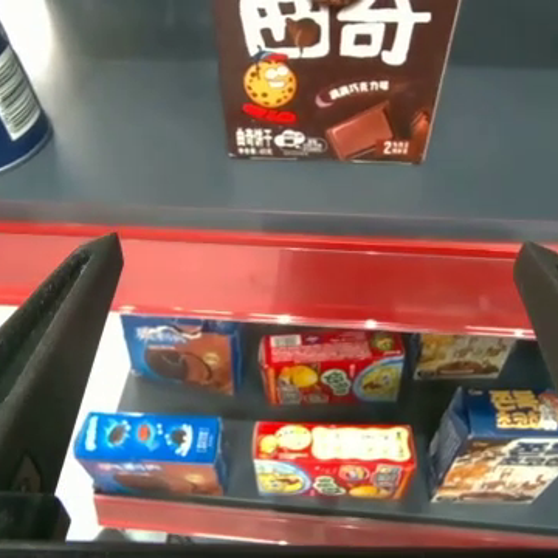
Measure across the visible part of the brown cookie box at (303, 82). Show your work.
True size ≈ 8.9 cm
Edge pixels: (220, 82), (440, 82)
Size in the image = 440 - 220 = 220 px
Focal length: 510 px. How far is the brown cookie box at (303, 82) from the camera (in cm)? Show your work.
Depth = focal length · true size / size in the image = 510 · 8.9 / 220 = 20.6 cm
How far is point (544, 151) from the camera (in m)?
0.235
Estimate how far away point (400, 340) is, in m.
0.523
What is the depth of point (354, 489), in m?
0.496
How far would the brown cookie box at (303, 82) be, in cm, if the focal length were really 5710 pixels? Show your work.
Depth = focal length · true size / size in the image = 5710 · 8.9 / 220 = 231.0 cm
